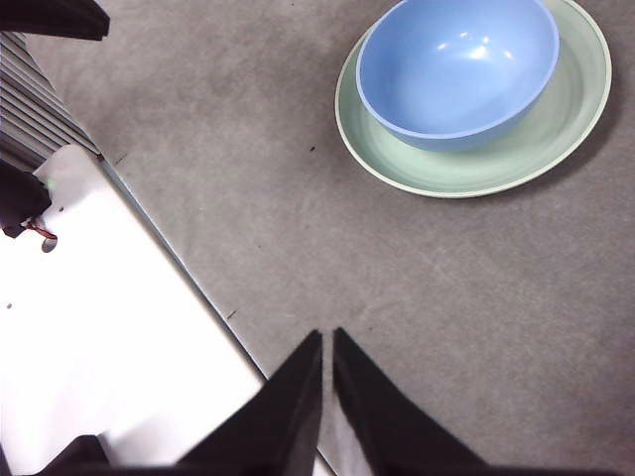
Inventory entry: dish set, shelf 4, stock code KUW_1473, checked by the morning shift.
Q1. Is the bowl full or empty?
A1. The bowl is empty.

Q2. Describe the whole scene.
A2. A blue bowl sits on a pale green plate on a grey-brown surface. A white panel fills the lower left, with dark objects along the left edge. Blurry dark parts of what looks like a gripper show at the bottom.

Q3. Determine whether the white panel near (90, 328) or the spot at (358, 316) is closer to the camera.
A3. It looks like the spot at (358, 316) is nearer.

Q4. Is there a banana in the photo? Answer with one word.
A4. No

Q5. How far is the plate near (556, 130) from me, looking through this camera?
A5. I'd estimate 0.326 m.

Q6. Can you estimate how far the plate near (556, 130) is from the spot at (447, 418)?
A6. Best guess: 0.217 m.

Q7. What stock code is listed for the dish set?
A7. KUW_1473

